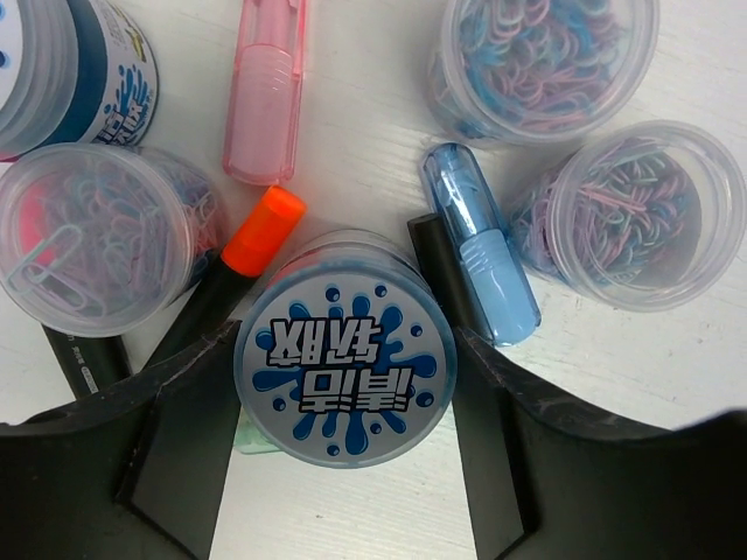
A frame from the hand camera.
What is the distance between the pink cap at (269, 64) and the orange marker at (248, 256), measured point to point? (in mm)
approximately 69 mm
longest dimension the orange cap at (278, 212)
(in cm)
approximately 3.5 cm
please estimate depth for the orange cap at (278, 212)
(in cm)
approximately 16.6 cm
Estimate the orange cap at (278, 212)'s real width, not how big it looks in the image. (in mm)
approximately 16 mm
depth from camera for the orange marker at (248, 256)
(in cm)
approximately 16.8 cm
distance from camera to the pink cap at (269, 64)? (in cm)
approximately 16.4 cm
